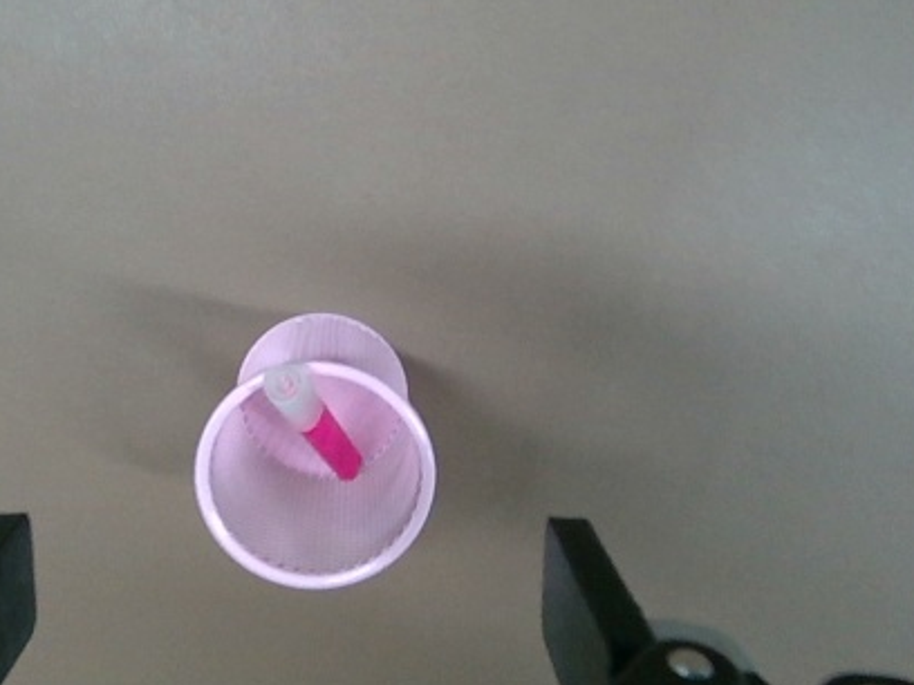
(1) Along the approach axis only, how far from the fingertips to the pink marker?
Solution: 15.8 centimeters
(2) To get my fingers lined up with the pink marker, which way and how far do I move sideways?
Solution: 1.2 centimeters left
